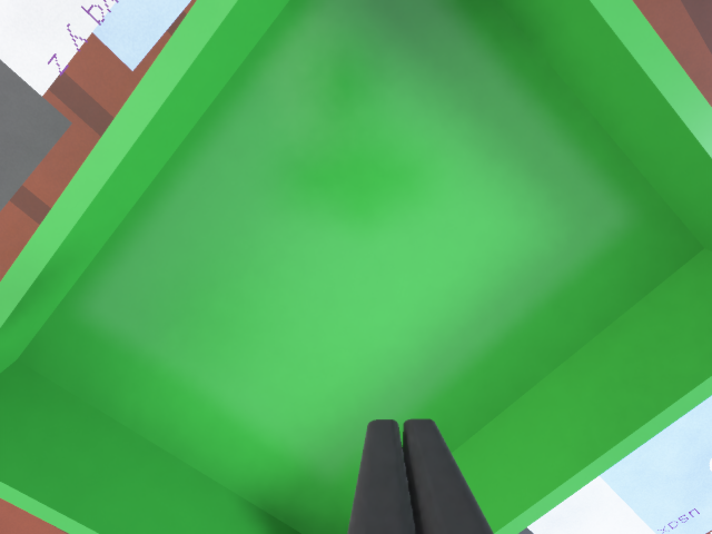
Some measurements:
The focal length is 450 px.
sensor-to-tray near x=363, y=266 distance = 17.3 cm
camera range to the spot at x=445, y=190 = 16.3 cm
depth of the spot at x=204, y=195 = 16.2 cm
distance from camera to the spot at x=501, y=249 = 17.2 cm
the spot at x=541, y=129 camera range = 15.7 cm
lens-to-spot at x=193, y=284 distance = 17.4 cm
the spot at x=701, y=70 distance from viewpoint = 15.4 cm
camera depth of the spot at x=195, y=140 = 15.5 cm
